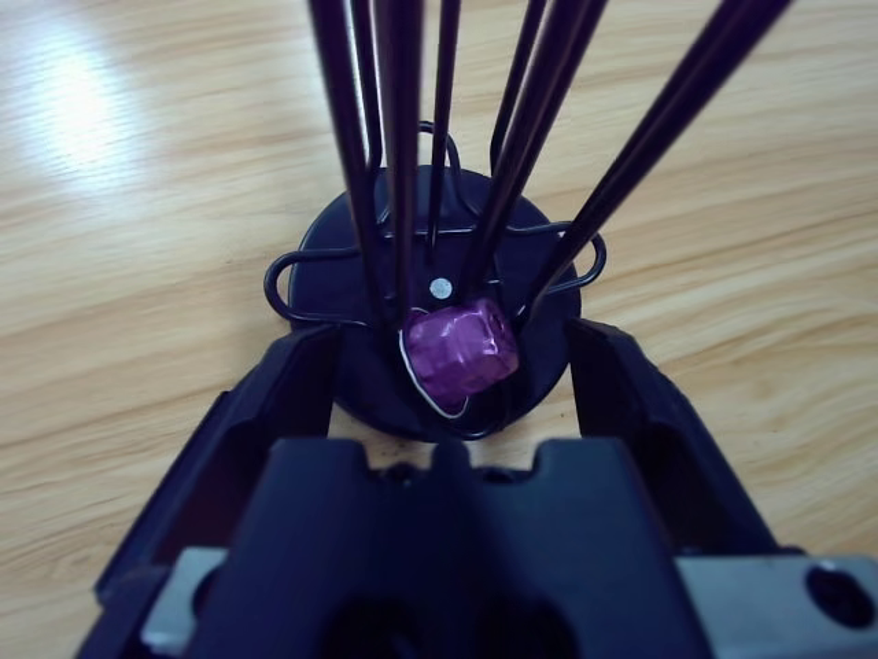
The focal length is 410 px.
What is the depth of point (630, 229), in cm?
17.9
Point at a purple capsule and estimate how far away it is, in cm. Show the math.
Position in the image: (458, 349)
Edges: (413, 375), (505, 322)
Apparent size = √((505 − 413)² + (375 − 322)²) = 106 px
True size ≈ 3.1 cm
Depth = focal length × true size ÷ apparent size = 410 × 3.1 ÷ 106 = 12.0 cm
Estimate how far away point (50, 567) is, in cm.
12.4
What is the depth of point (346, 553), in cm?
4.7
